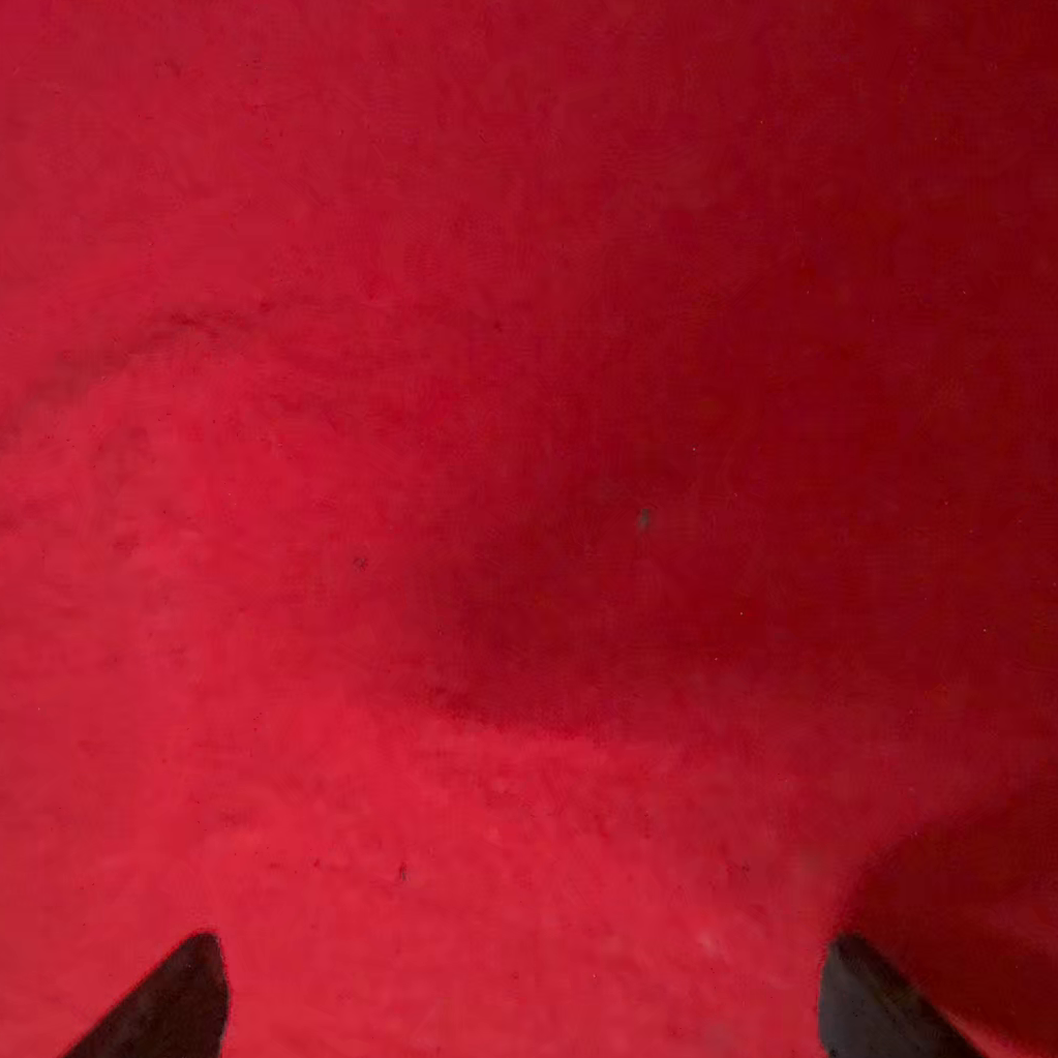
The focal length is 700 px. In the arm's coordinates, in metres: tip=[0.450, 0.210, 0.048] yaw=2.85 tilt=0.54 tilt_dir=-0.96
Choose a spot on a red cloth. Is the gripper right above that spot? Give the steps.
Red cloth: pixel (531, 499)
Where the gripper would land: (581, 889)
Offset right in the picture ≈ -0.007 m
Offset up in the picture ≈ 0.062 m
Picture right, in the arm's axes = (cos(yaw), sin(yaw)) = (cos(2.85), sin(2.85)) = (-0.958, 0.287)
Picture up, in the arm's axes = (-sin(yaw), cos(yaw)) = (-0.287, -0.958)
Move = offset right * picture right + offset up * picture up = -0.007 * (-0.958, 0.287) + 0.062 * (-0.287, -0.958) = (-0.011, -0.061) m
Target = tip + move = (0.450, 0.210) + (-0.011, -0.061) = (0.439, 0.149) m
Distance to move = sqrt((-0.011)^2 + (-0.061)^2) = 0.062 m
Lined up (within 0.02 m)? 0.062 >= 0.02, so no
